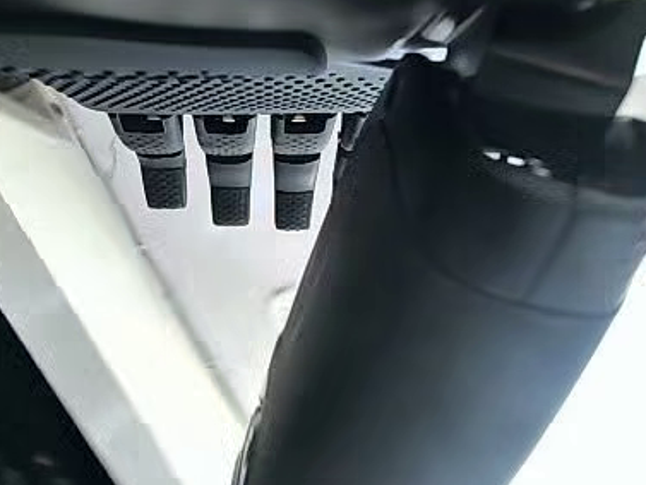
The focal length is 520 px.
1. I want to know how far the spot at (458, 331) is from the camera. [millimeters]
66
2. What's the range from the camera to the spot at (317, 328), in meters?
0.075
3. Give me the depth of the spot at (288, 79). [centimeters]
8.2
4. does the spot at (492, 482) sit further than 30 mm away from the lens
Yep.
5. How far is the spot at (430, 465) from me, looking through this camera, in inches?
3.0
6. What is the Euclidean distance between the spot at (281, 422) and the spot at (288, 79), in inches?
2.2
